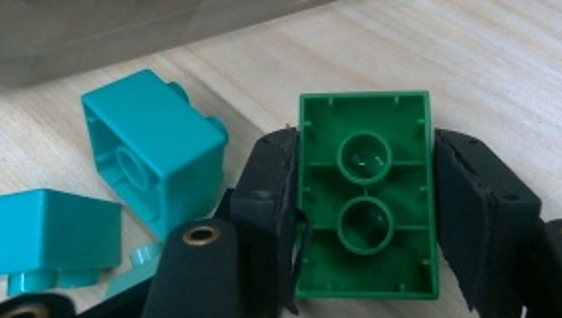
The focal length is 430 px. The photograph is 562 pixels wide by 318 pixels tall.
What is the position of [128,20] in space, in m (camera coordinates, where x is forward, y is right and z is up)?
(0.156, -0.053, 0.049)

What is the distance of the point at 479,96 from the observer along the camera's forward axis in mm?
121

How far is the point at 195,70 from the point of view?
14.5 cm

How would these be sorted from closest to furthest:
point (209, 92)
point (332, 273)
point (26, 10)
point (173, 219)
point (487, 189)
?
point (487, 189)
point (332, 273)
point (173, 219)
point (209, 92)
point (26, 10)

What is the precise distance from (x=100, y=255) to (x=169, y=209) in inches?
1.18

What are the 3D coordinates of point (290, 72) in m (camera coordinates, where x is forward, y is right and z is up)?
(0.137, 0.003, 0.028)

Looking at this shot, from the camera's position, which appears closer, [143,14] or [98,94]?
[98,94]

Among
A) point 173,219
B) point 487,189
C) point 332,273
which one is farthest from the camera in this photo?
point 173,219

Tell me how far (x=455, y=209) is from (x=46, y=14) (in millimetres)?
159

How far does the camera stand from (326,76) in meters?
0.13

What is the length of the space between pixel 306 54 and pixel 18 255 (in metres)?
0.09

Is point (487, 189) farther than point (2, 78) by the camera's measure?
No

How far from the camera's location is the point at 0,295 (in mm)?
134

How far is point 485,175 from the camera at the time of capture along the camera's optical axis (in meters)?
0.07

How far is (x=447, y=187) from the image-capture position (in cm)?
8.5

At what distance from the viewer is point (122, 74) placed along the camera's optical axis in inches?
5.96

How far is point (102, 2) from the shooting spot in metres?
0.16

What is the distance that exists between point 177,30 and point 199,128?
57 millimetres

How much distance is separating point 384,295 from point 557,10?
0.338 ft

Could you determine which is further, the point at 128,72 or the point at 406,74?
the point at 128,72

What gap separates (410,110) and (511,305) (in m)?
0.04

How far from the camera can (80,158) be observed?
0.487ft

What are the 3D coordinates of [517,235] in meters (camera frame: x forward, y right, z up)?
(0.068, 0.039, -0.013)
